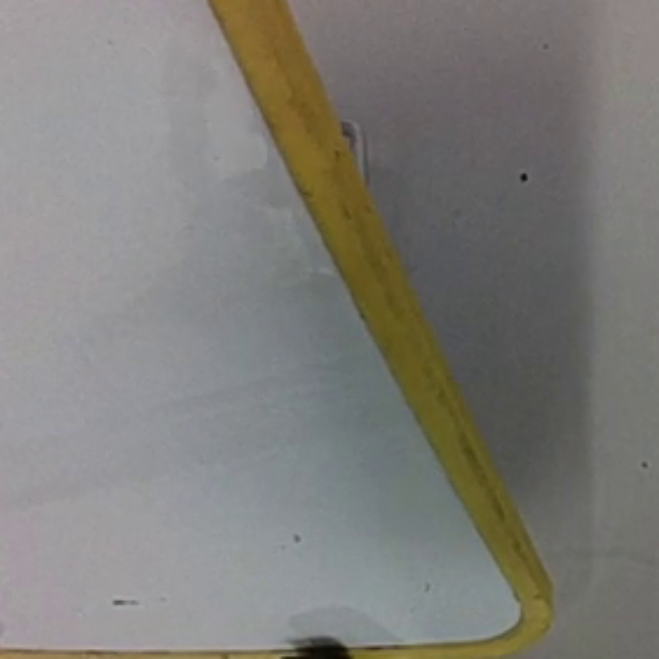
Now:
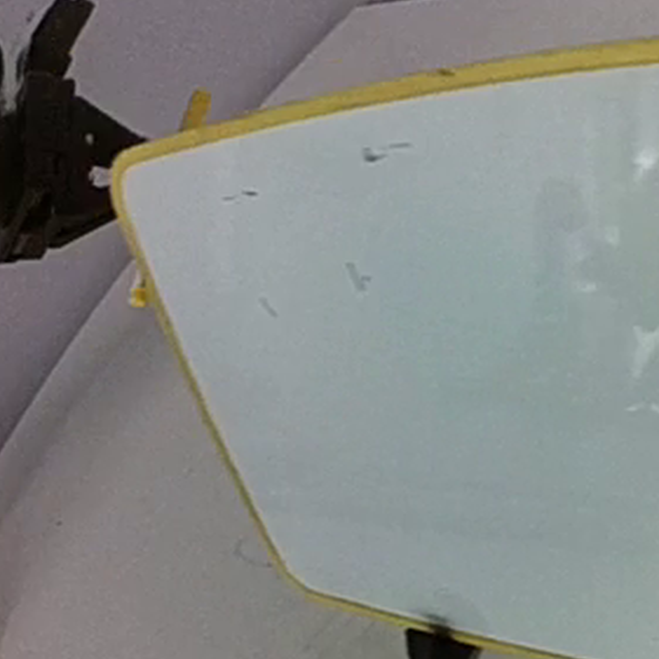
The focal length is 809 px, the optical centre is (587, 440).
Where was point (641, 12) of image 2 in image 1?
out of view
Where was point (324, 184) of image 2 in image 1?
out of view
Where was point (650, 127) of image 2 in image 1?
out of view
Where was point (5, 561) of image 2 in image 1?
out of view
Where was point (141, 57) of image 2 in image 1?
out of view
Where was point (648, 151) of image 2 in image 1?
out of view
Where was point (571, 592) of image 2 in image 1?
out of view
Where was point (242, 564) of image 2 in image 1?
out of view
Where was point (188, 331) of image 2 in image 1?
out of view
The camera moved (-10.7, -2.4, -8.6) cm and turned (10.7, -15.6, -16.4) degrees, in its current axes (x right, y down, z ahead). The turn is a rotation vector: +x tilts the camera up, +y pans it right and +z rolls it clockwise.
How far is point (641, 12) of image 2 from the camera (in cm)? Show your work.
Match in image 1: out of view, so can't triangulate
Estimated depth ≈ 55.6 cm
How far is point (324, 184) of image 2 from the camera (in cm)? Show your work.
Match in image 1: out of view, so can't triangulate
Estimated depth ≈ 21.1 cm
